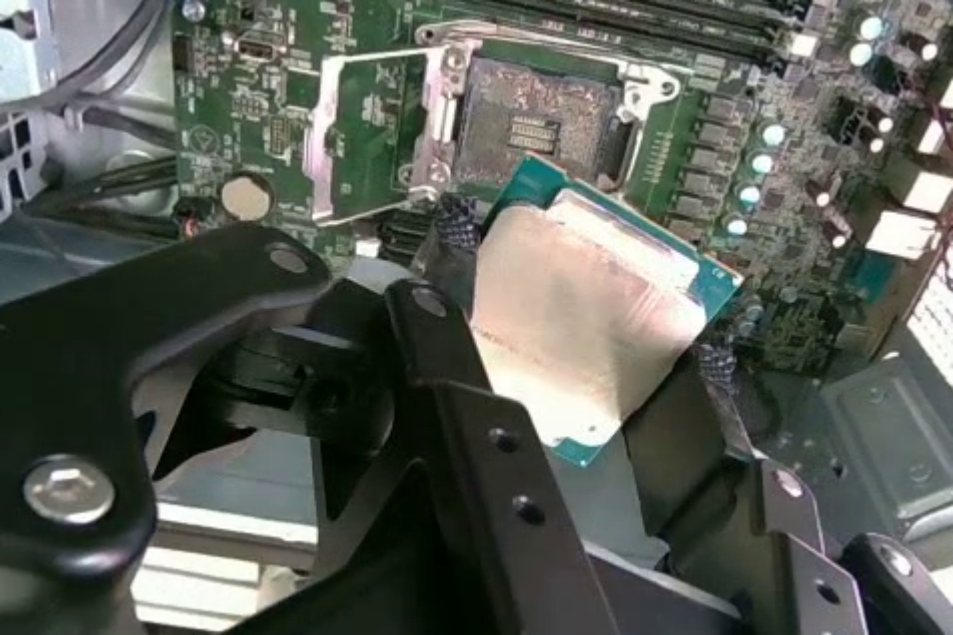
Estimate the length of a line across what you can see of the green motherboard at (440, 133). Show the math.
Actual size ≈ 27.8 cm
Opposite edges: (181, 133), (877, 133)
Apparent size = 877 − 181 = 696 px
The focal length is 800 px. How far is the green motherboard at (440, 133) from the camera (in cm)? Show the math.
Depth = focal length × actual size / apparent size = 800 × 27.8 / 696 = 32.0 cm
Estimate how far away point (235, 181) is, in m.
0.328
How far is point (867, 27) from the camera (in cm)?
28.4
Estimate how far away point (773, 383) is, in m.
0.373
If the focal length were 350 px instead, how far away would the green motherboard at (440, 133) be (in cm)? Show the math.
Depth = focal length × actual size / apparent size = 350 × 27.8 / 696 = 14.0 cm
